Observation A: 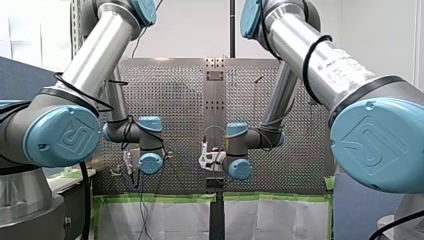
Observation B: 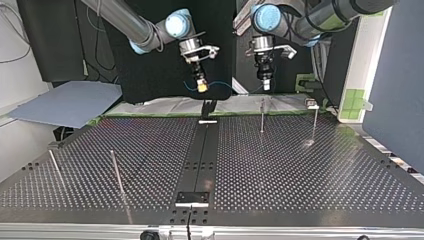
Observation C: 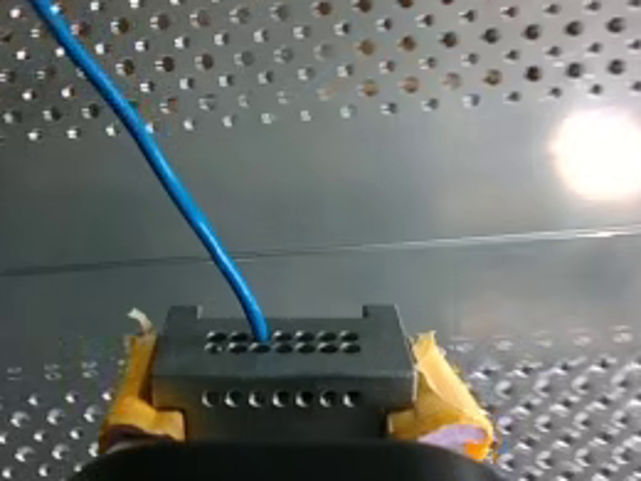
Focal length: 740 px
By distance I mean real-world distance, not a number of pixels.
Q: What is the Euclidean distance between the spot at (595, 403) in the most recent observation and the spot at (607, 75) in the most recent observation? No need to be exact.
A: 0.17 m
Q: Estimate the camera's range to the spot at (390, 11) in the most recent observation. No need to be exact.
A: 0.37 m
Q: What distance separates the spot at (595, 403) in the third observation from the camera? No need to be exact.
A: 0.40 m
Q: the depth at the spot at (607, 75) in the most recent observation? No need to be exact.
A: 0.38 m
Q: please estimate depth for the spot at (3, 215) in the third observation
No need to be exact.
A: 0.38 m
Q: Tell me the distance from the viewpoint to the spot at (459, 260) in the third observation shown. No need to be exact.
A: 0.39 m
